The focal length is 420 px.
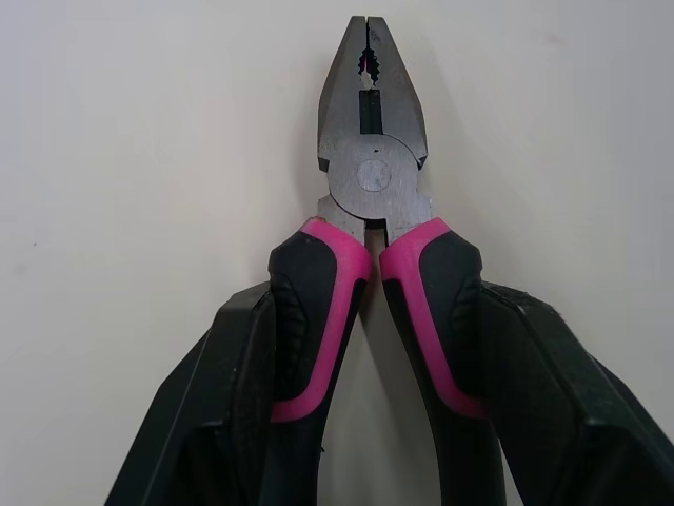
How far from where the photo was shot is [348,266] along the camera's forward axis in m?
0.09

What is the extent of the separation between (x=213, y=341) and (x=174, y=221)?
5.4cm

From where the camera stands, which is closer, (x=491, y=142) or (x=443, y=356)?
(x=443, y=356)

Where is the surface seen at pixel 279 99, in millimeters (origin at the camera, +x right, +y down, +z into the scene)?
(-18, -46, 123)

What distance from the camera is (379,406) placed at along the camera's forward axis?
0.10m

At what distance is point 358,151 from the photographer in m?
0.10

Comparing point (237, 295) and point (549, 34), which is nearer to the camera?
point (237, 295)

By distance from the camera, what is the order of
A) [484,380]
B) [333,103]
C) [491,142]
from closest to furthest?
[484,380] → [333,103] → [491,142]

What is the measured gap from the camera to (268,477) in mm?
80

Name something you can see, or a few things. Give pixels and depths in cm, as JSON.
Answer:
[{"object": "pliers", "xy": [374, 178], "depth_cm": 9.7}]

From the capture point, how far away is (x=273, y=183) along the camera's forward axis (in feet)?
0.38

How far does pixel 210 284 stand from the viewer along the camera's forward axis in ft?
0.36

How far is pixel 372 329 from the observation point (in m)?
0.10

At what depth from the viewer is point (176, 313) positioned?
10.7 cm

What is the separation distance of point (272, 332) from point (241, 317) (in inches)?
0.48

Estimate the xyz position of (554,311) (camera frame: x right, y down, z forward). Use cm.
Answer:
(4.0, 1.1, 7.5)

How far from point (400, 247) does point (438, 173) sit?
0.136 ft
